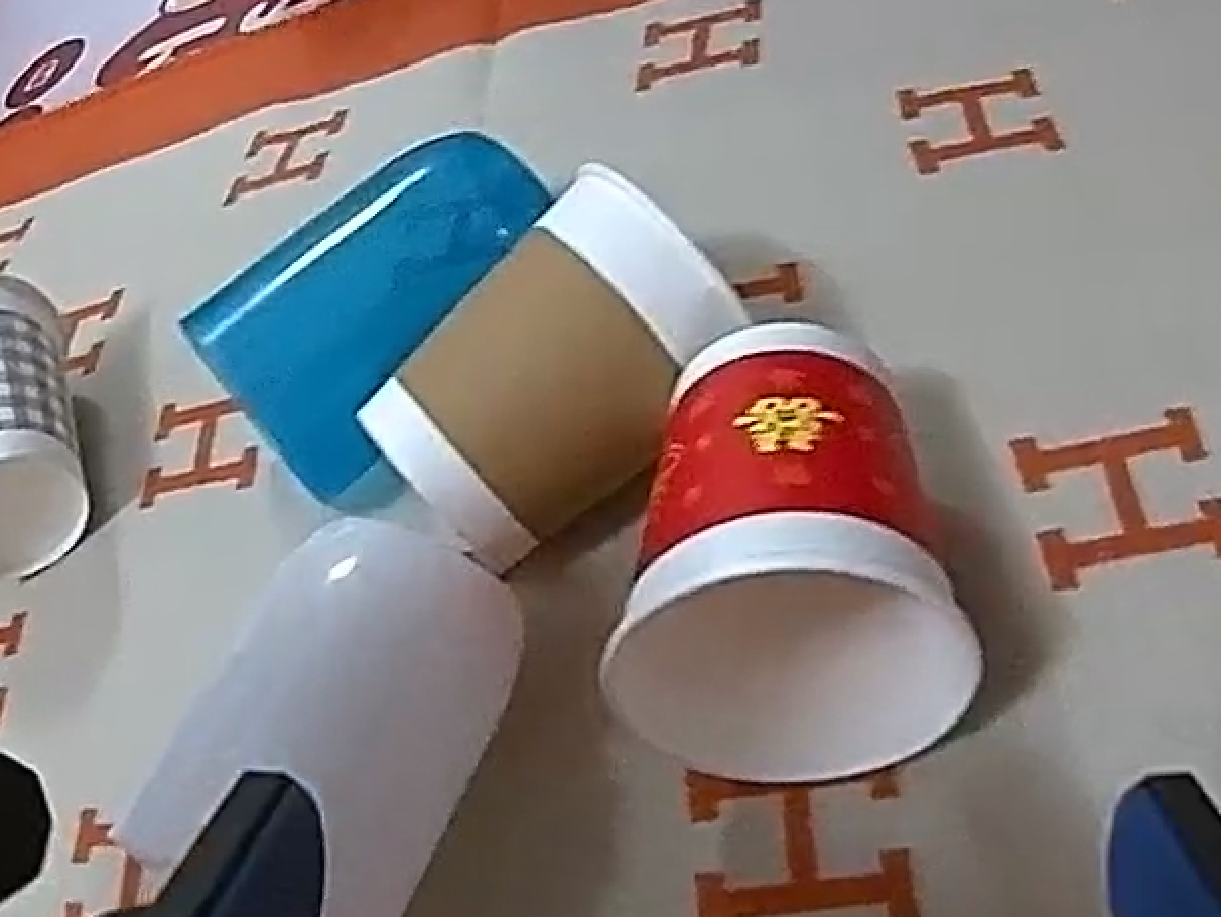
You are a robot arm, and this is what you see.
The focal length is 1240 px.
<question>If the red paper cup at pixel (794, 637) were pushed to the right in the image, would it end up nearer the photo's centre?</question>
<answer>no</answer>
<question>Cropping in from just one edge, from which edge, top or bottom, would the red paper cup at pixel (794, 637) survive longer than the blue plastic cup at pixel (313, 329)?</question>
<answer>top</answer>
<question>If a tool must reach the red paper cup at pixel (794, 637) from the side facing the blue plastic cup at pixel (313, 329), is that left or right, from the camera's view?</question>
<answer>left</answer>
